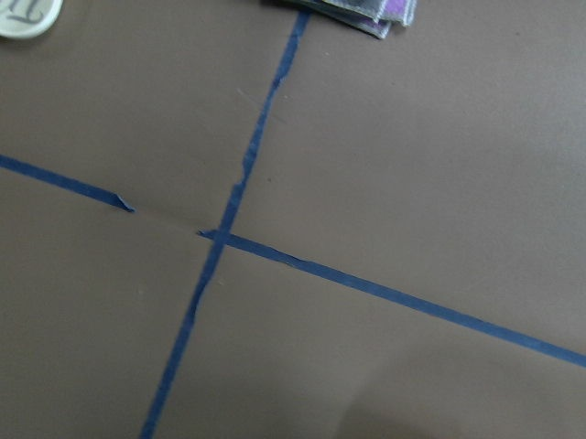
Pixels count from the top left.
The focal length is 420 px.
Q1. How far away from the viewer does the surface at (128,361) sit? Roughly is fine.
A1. 345 mm

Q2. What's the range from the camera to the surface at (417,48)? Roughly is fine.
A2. 350 mm

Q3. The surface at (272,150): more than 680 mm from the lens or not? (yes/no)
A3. no

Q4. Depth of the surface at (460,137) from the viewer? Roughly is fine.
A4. 353 mm

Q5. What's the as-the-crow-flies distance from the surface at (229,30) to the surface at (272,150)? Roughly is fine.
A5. 103 mm

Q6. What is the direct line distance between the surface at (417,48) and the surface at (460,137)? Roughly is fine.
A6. 82 mm

